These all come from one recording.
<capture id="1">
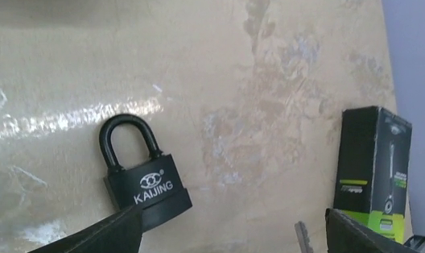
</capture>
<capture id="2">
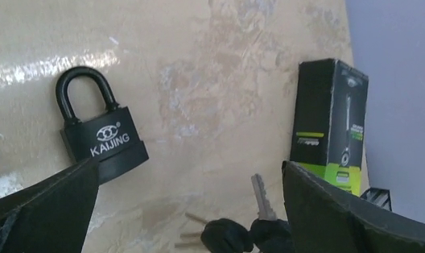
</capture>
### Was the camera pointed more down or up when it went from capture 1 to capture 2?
Down

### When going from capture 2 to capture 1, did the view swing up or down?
Up

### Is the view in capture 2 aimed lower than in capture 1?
Yes

